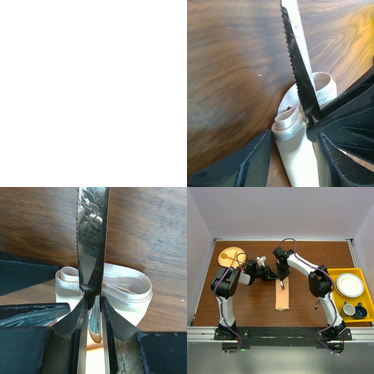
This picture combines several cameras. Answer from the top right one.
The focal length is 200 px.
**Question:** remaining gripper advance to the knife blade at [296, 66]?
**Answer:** 2.9 centimetres

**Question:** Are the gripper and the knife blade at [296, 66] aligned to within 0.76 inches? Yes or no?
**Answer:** no

